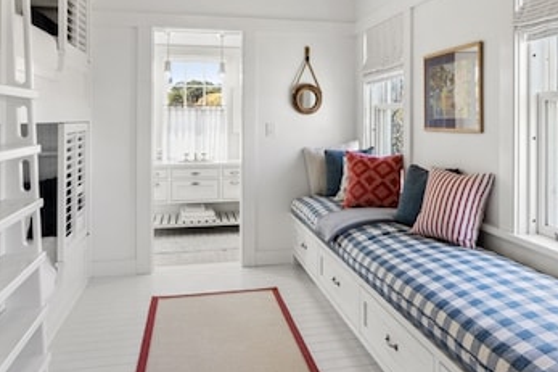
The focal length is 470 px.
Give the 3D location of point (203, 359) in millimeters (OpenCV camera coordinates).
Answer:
(-405, 932, 2748)

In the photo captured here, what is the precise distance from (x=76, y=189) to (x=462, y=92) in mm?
2824

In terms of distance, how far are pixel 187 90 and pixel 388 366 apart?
4.53 meters

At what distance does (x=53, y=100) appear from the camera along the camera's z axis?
2851 millimetres

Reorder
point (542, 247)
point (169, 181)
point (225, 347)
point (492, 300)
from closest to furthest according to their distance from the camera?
point (492, 300) → point (542, 247) → point (225, 347) → point (169, 181)

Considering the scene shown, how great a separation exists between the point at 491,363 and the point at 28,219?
281 centimetres

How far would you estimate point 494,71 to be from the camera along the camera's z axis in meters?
2.41

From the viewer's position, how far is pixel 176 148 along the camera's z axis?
6.06m

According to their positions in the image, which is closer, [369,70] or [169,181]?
[369,70]

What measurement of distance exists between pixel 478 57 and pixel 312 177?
2.09 m

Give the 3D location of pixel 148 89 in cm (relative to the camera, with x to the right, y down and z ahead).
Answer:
(-112, -85, 409)

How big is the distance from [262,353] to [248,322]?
434 millimetres

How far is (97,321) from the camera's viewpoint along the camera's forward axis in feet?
10.9

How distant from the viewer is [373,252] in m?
2.54

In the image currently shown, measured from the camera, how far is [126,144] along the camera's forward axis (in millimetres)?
4144

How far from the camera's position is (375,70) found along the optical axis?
3.99 m

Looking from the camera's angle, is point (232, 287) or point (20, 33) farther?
point (232, 287)

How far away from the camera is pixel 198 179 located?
5862 millimetres

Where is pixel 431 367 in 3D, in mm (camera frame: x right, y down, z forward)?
(600, 697, 1908)

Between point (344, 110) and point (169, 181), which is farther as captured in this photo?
point (169, 181)

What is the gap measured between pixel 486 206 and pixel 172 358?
191 centimetres

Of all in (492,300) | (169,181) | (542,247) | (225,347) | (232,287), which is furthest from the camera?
(169,181)

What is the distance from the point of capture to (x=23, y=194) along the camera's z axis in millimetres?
2200
